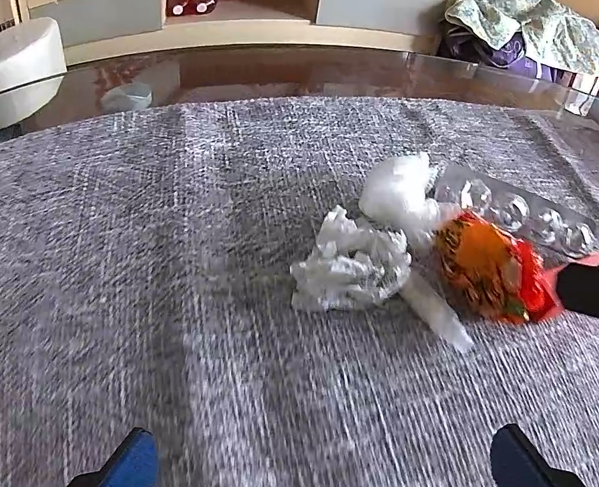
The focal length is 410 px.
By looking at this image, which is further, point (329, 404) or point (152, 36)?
point (152, 36)

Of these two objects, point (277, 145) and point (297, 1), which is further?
point (297, 1)

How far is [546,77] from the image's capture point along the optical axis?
128.5 centimetres

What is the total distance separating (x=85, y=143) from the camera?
252 millimetres

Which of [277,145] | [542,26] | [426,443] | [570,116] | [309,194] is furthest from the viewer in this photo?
[542,26]

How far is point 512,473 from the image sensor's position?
0.08 metres

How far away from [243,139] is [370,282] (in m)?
0.14

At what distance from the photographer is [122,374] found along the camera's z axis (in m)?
0.15

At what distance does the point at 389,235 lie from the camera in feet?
0.58

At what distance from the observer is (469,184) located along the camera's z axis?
23.9cm

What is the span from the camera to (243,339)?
6.68 inches

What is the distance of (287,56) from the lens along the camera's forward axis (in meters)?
0.37

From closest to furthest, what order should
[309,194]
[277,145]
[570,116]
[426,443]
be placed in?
1. [426,443]
2. [309,194]
3. [277,145]
4. [570,116]

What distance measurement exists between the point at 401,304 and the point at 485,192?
9.9cm

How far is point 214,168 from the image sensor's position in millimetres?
240

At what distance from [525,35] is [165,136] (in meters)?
1.48

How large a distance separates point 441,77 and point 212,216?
29.0cm

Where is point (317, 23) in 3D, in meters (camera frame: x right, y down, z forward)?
(0.047, -0.759, 1.264)

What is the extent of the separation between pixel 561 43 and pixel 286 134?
1.52 m

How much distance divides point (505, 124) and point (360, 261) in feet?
0.82

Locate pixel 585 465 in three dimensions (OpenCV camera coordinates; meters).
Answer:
(0.136, 0.100, 0.139)

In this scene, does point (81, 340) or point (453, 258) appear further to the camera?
point (453, 258)

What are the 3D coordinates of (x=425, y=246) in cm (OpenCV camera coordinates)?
(6.1, 0.1, 19.5)
